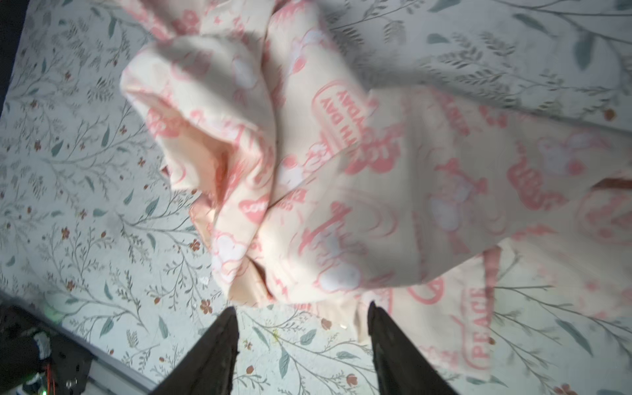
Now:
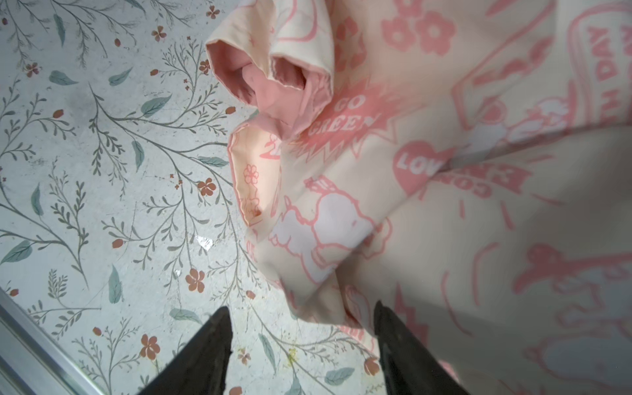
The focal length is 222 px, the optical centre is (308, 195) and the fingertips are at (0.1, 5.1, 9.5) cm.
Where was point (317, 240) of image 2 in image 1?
[221, 261]
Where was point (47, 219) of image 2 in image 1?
[115, 300]
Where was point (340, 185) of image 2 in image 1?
[222, 230]
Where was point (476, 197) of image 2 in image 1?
[287, 211]
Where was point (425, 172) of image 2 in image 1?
[259, 209]
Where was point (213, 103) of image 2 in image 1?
[183, 191]
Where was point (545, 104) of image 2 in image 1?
[313, 147]
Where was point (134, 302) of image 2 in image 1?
[176, 333]
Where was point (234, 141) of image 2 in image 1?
[192, 214]
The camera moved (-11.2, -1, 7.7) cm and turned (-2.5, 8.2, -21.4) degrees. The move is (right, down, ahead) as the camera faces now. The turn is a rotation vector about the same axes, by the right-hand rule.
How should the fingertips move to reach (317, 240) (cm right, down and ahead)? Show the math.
Same point in image 1: (221, 261)
Lens distortion: small
Corrected for the turn = (221, 261) rotated by (2.5, -8.2, 21.4) degrees = (165, 211)
Shift in x = 165 - 317 = -152 px
Pixels from centre = 165 - 308 = -143 px
Depth = (focal length * move right - pixels from centre * move ahead) / shift = (222 * (-11.2) - (-143) * 7.7) / (-152) = (-2486.4 - (-1101.1)) / (-152) = -1385.3 / (-152) = 9.1 cm
Right of the camera = (x - centre x) * depth / focal length = (317 - 308) * 9.1 / 222 = 0.4 cm
Down from the camera = (y - centre y) * depth / focal length = (240 - 195) * 9.1 / 222 = 1.8 cm
Offset = (right, down, depth) - fingertips = (0.4, 1.8, 9.1) - (0.1, 5.1, 9.5) = (0.3, -3.3, -0.4) cm
Between the fingers? no
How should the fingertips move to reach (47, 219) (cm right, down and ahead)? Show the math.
Same point in image 1: (115, 300)
Lens distortion: small, but non-square pixels can throw off triangulation
Depth ~ 20.2 cm
Right of the camera ~ -23.9 cm
Down from the camera ~ 2.1 cm
Offset = (right, down, depth) - fingertips = (-23.9, 2.1, 20.2) - (0.1, 5.1, 9.5) = (-24.0, -3.0, 10.7) cm
Between the fingers? no
